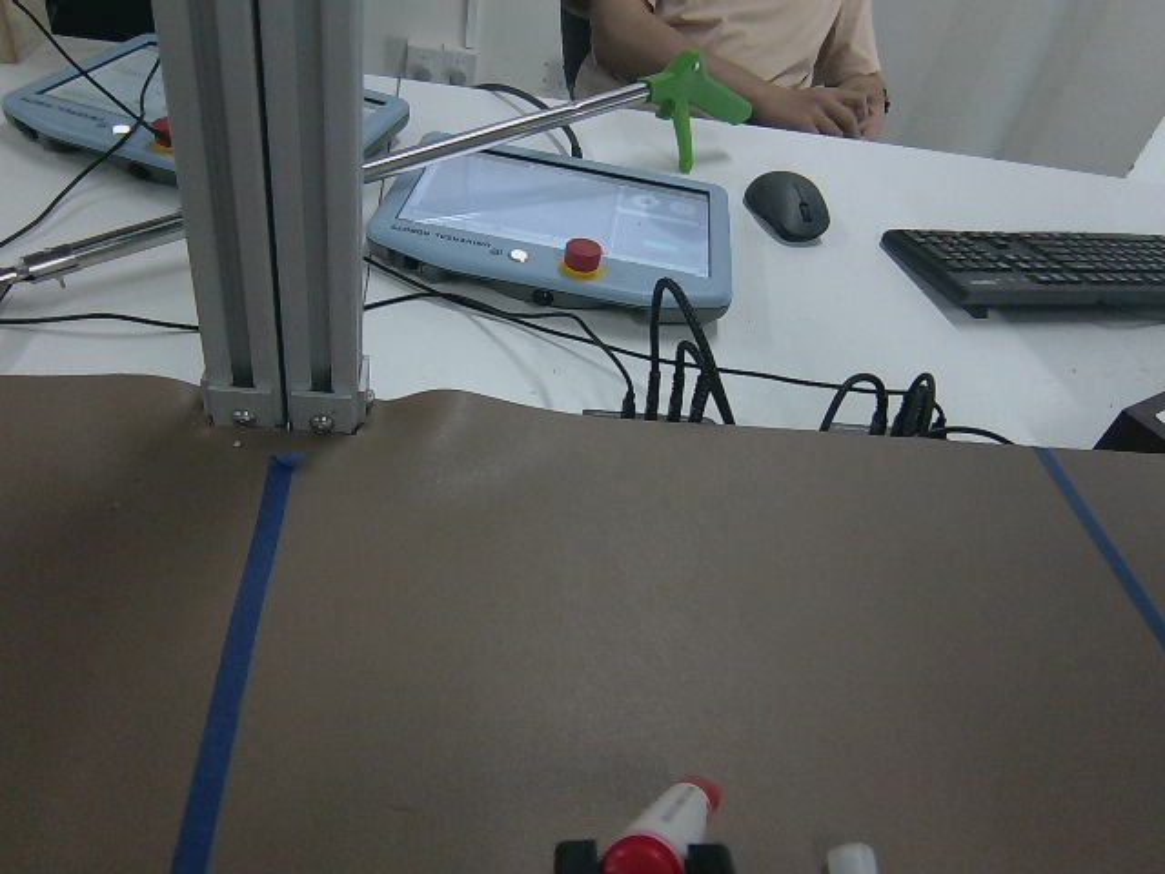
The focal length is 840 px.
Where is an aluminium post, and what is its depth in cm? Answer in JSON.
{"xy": [275, 201], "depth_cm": 30.7}
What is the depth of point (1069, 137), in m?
1.92
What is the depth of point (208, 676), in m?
0.29
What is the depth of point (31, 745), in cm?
26.6
